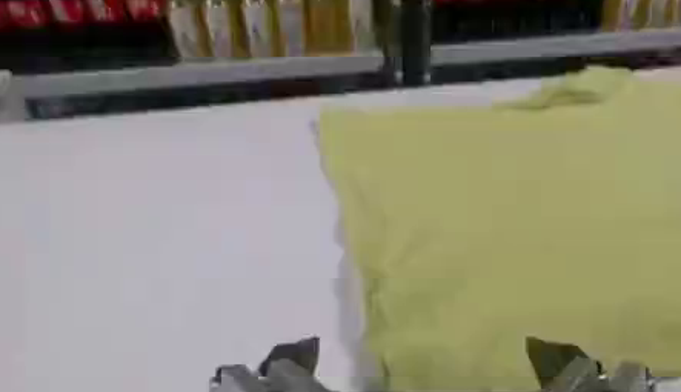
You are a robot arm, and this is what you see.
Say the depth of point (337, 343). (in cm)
Approximately 26.8cm.
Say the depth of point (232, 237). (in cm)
Approximately 37.2cm.
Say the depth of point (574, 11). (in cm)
Approximately 114.4cm.
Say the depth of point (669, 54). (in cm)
Approximately 132.8cm.
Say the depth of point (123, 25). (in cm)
Approximately 108.7cm.
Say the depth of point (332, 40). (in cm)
Approximately 112.9cm.
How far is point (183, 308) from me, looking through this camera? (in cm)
Approximately 30.7cm.
